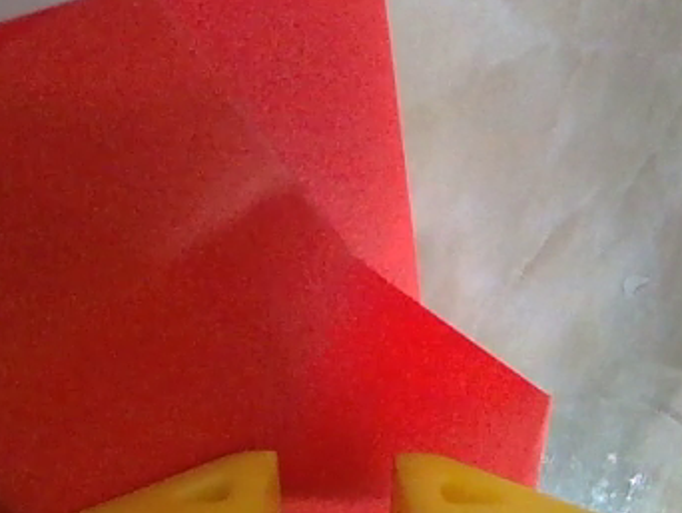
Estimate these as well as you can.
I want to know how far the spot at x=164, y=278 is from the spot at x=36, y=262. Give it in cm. 1.3 centimeters
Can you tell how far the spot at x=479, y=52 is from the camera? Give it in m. 0.111 meters
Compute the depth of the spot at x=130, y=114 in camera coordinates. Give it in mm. 68 millimeters
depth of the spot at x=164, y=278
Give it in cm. 7.5 centimeters
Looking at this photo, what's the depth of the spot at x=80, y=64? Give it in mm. 64 millimeters
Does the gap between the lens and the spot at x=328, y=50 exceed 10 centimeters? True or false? False
